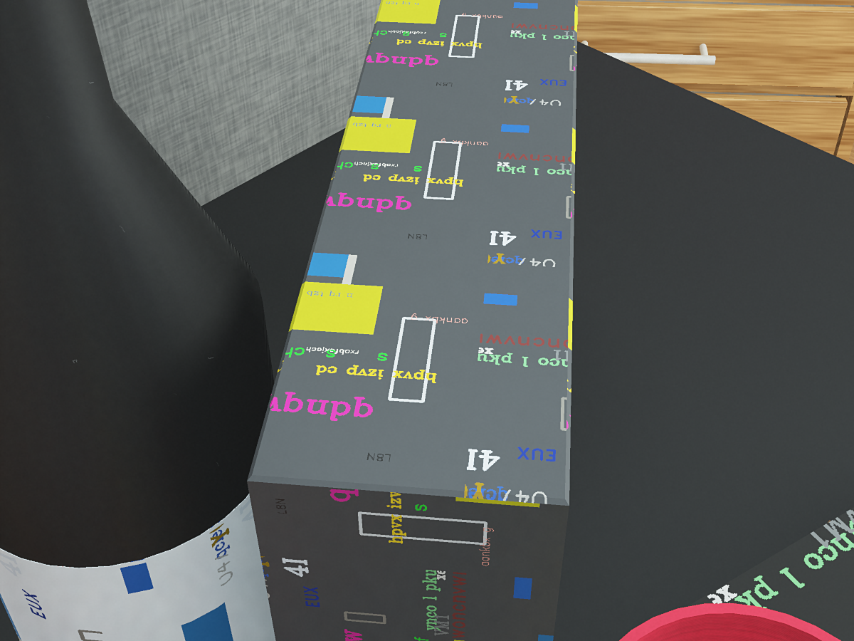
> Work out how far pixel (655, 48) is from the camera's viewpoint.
133.9 centimetres
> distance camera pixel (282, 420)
20.8 centimetres
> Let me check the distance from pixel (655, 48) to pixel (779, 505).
98.6 centimetres
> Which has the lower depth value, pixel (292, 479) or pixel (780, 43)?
Pixel (292, 479)
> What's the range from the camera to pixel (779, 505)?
44.2 centimetres
